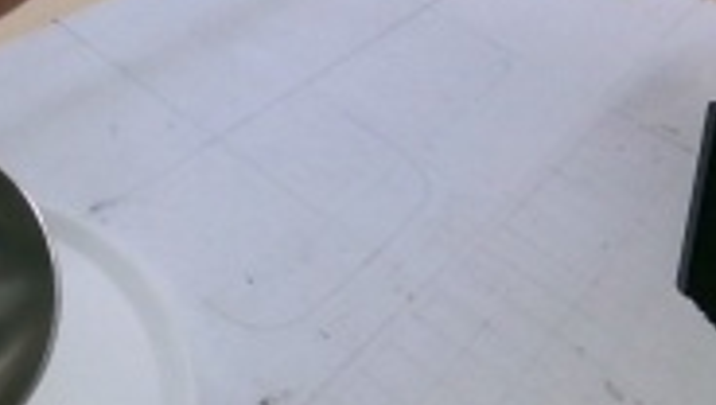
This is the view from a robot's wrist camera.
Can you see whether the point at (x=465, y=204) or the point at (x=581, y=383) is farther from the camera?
the point at (x=465, y=204)

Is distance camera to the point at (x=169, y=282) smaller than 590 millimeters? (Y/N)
Y

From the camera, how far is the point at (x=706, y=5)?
about 643 millimeters

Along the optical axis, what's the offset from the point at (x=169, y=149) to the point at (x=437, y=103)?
about 76 millimeters

